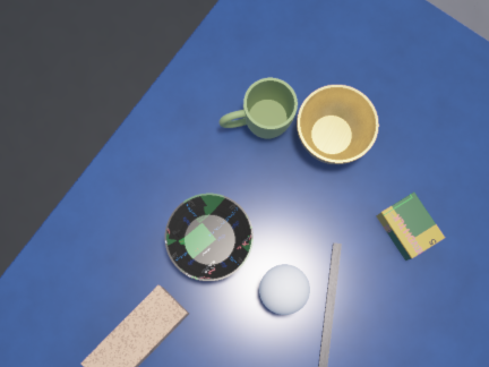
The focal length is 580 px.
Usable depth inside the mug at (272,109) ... 54mm
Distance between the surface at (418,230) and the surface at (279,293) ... 213mm
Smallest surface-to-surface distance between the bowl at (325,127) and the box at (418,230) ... 78mm
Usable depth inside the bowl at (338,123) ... 47mm
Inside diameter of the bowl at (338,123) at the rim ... 103mm
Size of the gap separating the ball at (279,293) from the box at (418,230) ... 134mm
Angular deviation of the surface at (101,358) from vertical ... 90°
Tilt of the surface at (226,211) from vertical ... 40°
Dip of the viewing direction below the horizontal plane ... 76°
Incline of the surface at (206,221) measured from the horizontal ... 2°
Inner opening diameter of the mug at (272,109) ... 64mm
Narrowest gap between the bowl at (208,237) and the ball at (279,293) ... 29mm
